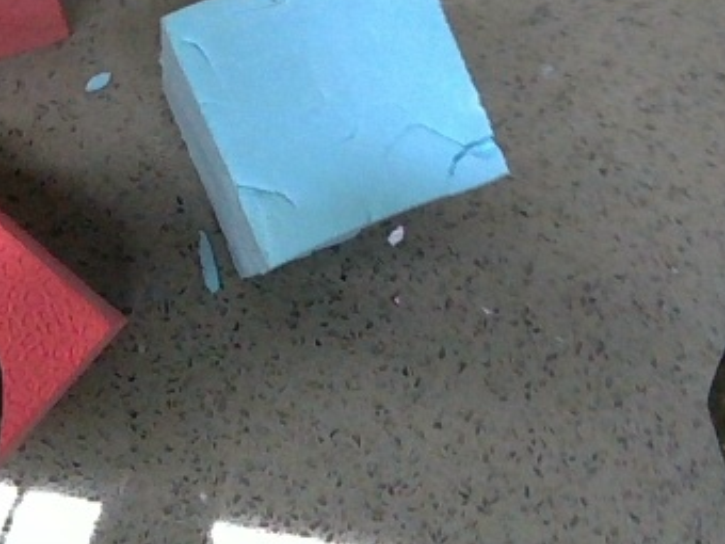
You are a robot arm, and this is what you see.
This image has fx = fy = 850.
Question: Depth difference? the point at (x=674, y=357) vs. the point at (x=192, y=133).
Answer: 6.5 centimetres

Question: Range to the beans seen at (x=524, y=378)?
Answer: Not visible

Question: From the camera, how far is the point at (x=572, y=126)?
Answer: 26.5 centimetres

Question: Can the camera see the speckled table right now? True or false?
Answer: True

